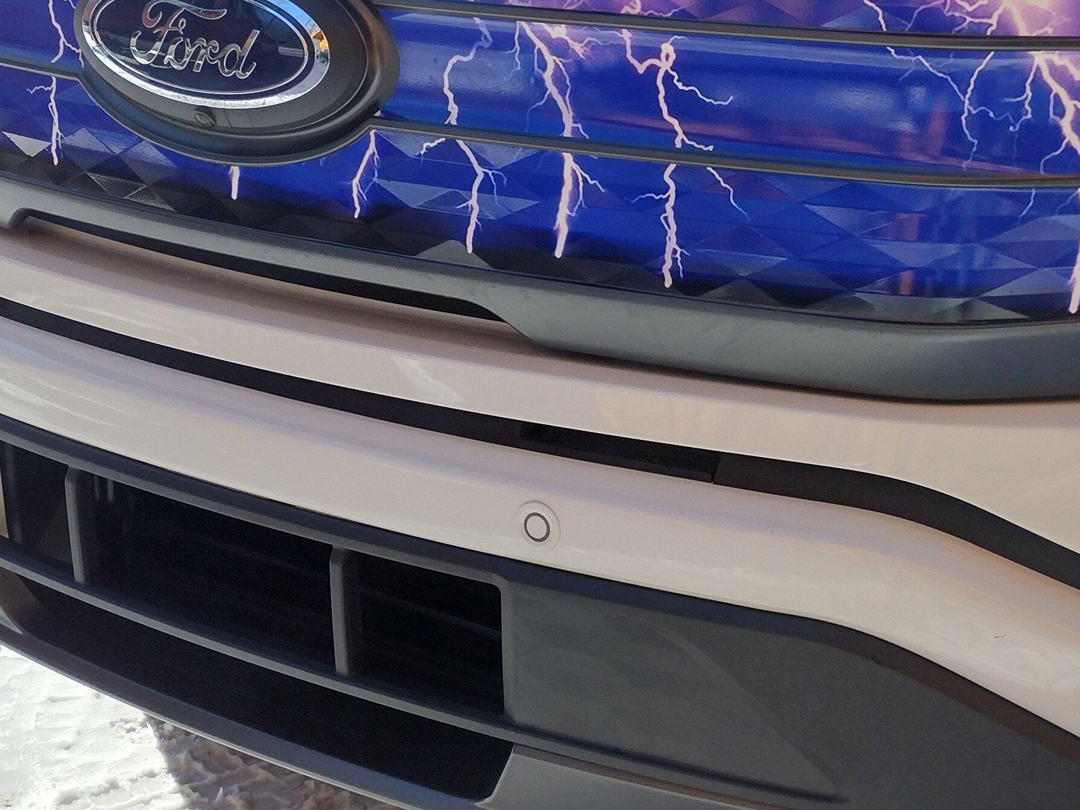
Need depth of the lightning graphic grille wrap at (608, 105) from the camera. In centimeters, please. 168.0
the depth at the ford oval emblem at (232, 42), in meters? 1.800
